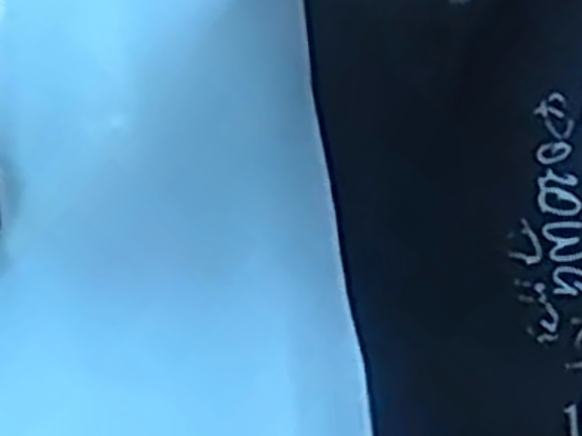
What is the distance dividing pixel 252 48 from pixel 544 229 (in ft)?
0.334

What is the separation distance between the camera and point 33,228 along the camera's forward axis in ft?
1.021

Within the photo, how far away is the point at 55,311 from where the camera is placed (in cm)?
30.3

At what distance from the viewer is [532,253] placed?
0.352 m

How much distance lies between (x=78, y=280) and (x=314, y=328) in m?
0.062

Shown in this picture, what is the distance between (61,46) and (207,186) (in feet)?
0.186

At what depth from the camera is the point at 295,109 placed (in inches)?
13.53

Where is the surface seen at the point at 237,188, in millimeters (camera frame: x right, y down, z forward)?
(-15, -8, 330)

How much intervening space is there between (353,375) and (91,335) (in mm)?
66

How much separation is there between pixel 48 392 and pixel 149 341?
2.7 centimetres

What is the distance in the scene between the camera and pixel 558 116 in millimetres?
355

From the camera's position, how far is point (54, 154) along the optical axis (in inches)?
12.64

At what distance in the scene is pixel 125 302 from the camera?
0.306 metres

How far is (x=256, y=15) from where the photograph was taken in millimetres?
357

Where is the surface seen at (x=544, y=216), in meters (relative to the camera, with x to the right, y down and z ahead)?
(0.075, -0.001, 0.350)

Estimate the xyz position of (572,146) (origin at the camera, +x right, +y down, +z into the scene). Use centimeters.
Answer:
(8.3, -2.1, 34.6)

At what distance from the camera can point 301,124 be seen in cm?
34.1
